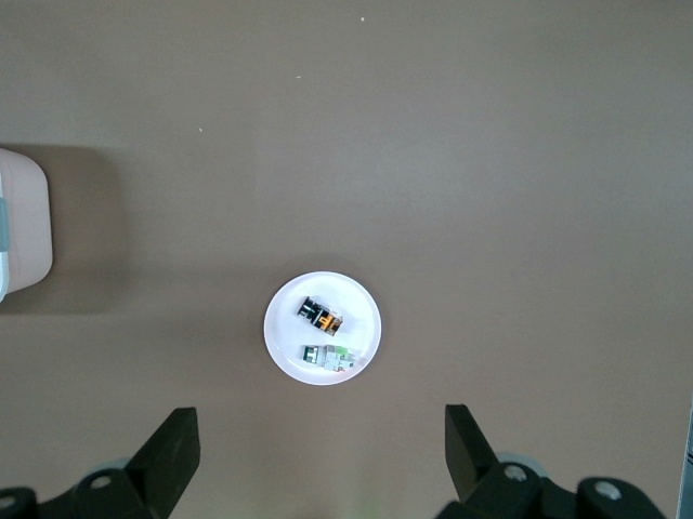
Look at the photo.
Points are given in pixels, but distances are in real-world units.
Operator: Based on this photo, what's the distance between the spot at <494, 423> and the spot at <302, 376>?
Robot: 0.339 m.
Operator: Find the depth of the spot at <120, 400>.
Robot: 0.676 m.
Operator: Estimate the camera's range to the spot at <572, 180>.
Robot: 0.670 m.
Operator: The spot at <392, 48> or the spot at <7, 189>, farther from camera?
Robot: The spot at <392, 48>.
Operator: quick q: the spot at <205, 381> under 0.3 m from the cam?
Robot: No.
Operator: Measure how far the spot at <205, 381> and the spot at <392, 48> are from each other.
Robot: 0.601 m.
